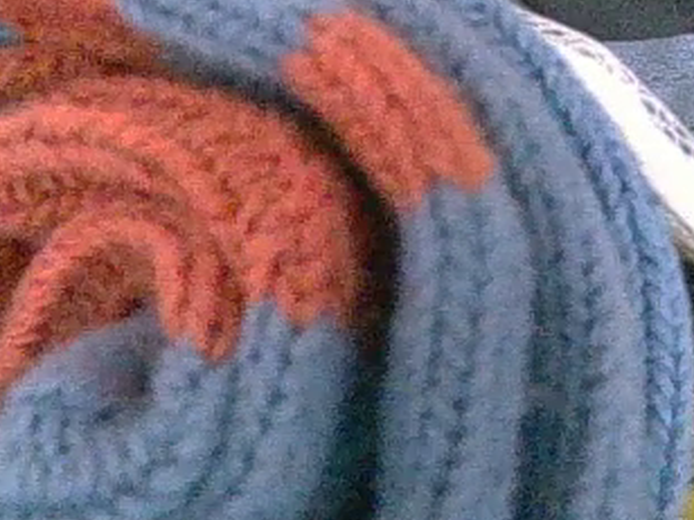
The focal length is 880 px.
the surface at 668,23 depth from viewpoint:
13cm
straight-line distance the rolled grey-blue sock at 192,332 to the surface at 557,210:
2cm
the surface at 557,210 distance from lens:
5cm
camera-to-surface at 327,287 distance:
5cm
